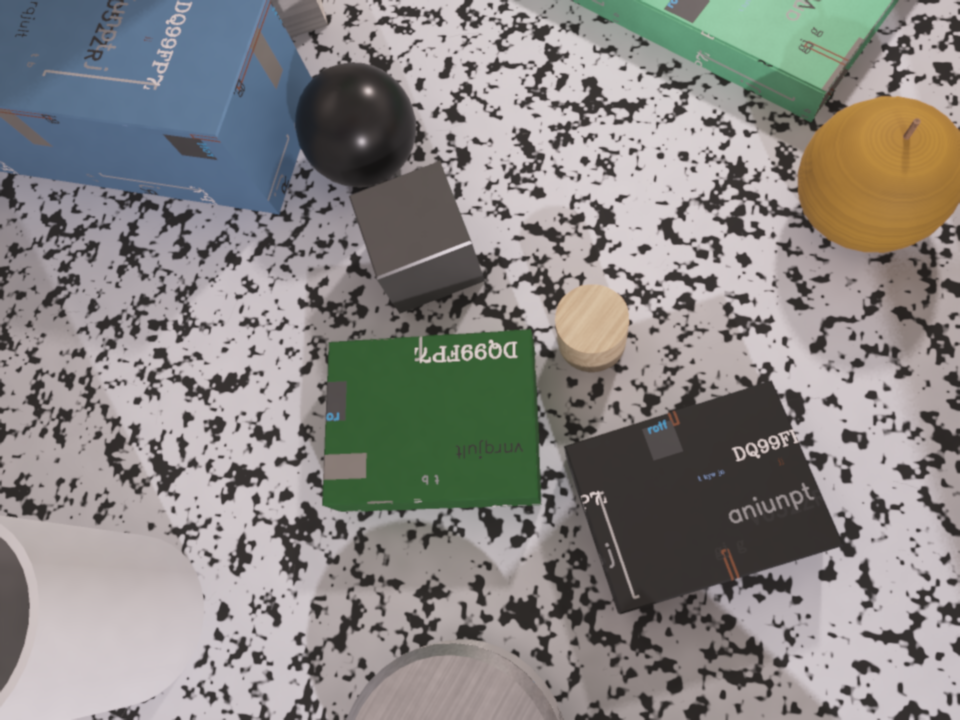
[INFO] nearer of the spot at pixel <431, 279> and the box at <699, 497>: The box at <699, 497>.
[INFO] range to the spot at pixel <224, 196>: 0.38 m.
[INFO] depth at the spot at pixel <695, 88>: 0.38 m.
[INFO] the block at <416, 238> distance from lens: 0.33 m.
[INFO] far object the spot at pixel <525, 104> vs the cylinder at <592, 327>: The spot at pixel <525, 104>.
[INFO] the ball at <355, 124> depth estimate: 0.34 m.
[INFO] the box at <699, 497> → the spot at pixel <224, 196> length: 0.27 m.
